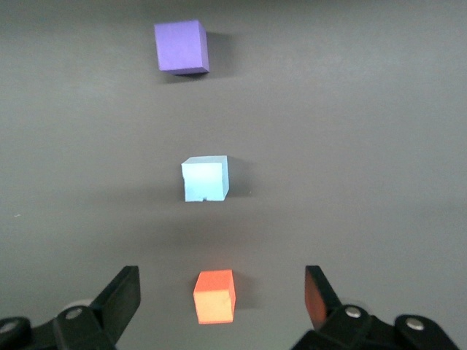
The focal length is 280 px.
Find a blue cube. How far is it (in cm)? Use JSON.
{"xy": [204, 179], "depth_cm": 41.8}
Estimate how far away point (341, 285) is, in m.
0.514
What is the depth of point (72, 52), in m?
0.450
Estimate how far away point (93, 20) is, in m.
0.436
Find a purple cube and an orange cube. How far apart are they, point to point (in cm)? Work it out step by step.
Purple cube: pixel (182, 47), depth ~ 38.0 cm
Orange cube: pixel (215, 294), depth ~ 46.9 cm
Offset in the image plane ~ 37.4 cm
Depth offset = 46.9 - 38.0 = 8.9 cm
Total distance = sqrt(offset in the image plane**2 + depth offset**2) = sqrt(37.4**2 + 8.9**2) = 38.4 cm
